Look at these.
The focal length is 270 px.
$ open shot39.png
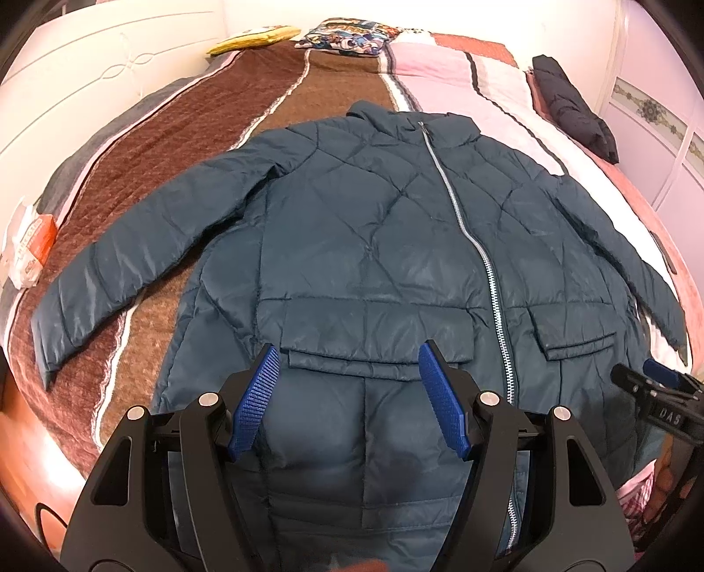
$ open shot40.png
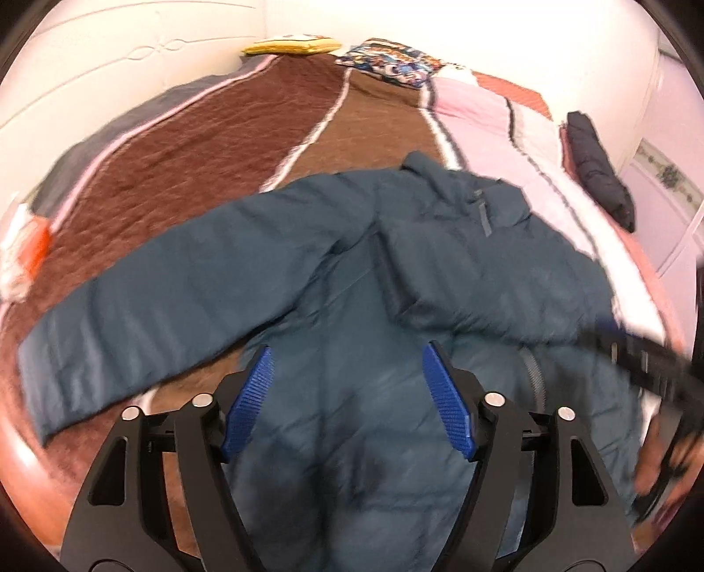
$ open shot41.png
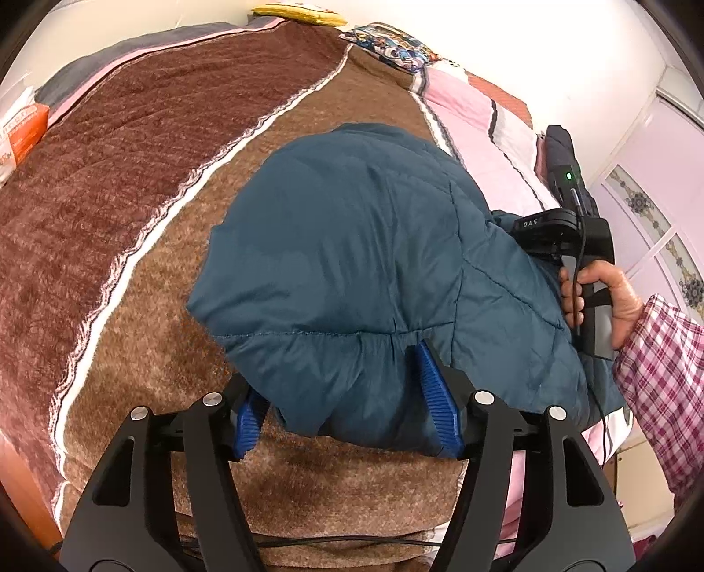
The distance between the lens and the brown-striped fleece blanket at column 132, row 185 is seventeen centimetres.
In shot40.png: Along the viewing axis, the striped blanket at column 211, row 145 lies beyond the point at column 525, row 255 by seven centimetres.
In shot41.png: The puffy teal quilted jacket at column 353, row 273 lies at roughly eleven centimetres from the camera.
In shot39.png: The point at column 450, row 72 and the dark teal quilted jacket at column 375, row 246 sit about one hundred twelve centimetres from each other.
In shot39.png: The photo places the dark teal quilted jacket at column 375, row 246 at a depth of twenty-three centimetres.
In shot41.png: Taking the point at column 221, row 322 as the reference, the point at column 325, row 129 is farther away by twenty-five centimetres.
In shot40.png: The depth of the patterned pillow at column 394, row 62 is seventy-nine centimetres.
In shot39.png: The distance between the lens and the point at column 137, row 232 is twenty-four centimetres.
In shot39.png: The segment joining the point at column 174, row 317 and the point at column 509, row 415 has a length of twenty-six centimetres.
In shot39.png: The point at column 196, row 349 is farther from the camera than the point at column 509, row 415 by ten centimetres.
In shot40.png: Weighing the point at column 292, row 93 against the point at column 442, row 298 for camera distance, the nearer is the point at column 442, row 298.
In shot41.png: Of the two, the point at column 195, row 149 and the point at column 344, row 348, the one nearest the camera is the point at column 344, row 348.
